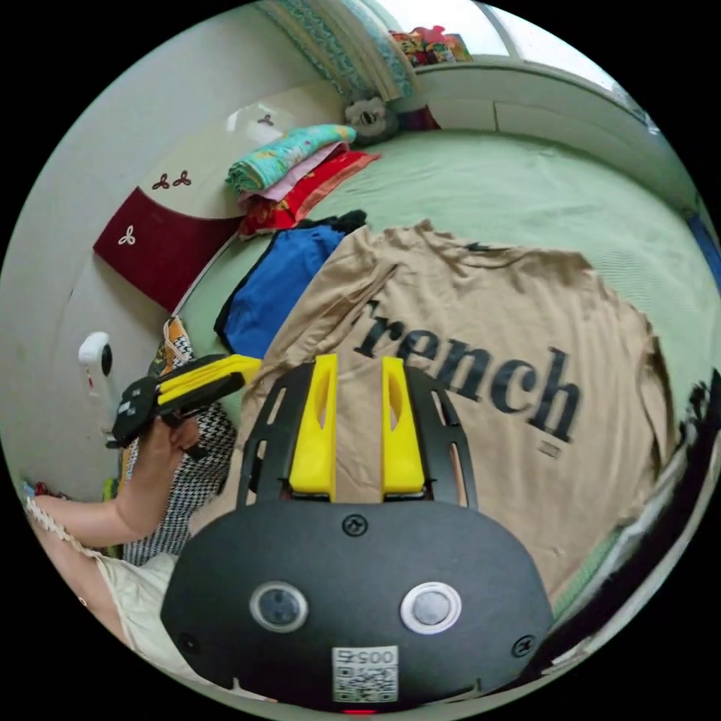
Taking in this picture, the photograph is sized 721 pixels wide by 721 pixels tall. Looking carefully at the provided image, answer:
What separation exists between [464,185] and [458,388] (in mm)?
501

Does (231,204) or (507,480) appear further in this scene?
(231,204)

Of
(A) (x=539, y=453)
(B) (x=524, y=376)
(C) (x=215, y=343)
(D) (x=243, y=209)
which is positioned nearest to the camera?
(A) (x=539, y=453)

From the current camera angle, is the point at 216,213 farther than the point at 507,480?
Yes

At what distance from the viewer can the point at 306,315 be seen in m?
0.323

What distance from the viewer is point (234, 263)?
678 mm

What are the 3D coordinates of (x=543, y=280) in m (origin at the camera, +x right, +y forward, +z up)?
(0.246, 0.207, 0.108)

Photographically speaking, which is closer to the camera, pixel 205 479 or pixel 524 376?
pixel 524 376

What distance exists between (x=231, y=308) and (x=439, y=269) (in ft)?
1.439

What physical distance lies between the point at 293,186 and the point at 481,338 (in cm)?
80.6

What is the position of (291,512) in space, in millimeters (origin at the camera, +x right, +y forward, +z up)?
(-19, 46, -40)

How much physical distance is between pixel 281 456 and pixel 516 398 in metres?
0.223

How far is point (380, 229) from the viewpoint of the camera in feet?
1.272

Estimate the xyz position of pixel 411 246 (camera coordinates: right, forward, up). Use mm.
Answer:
(85, 319, 191)

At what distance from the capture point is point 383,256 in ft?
1.062

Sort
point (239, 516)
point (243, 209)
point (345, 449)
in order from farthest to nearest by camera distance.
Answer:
point (243, 209) > point (345, 449) > point (239, 516)

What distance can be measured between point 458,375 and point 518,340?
0.085 meters

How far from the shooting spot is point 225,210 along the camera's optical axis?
0.667 meters

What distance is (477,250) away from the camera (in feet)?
0.863

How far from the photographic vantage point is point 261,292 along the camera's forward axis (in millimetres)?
379

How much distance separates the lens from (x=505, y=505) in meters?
0.144

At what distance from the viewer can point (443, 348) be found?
0.791 feet

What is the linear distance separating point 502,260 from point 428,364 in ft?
0.626
